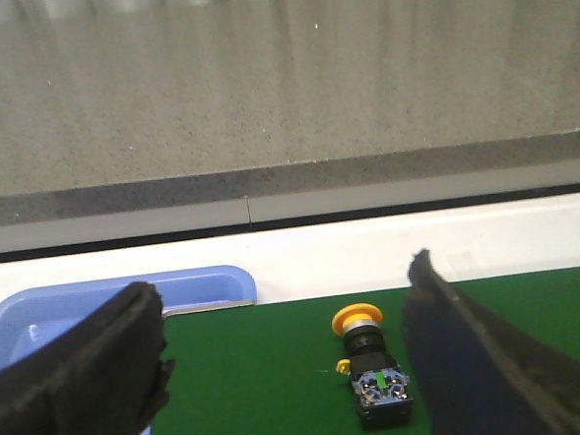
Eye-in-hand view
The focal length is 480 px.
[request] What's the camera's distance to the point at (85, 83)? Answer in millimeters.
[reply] Roughly 738mm.
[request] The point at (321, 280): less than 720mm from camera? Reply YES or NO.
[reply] YES.
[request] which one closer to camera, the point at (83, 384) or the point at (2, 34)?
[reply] The point at (83, 384).
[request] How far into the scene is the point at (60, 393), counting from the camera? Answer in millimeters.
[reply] Roughly 73mm.
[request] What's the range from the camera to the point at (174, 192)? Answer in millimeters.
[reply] Roughly 539mm.
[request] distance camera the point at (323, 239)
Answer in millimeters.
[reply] Roughly 577mm.
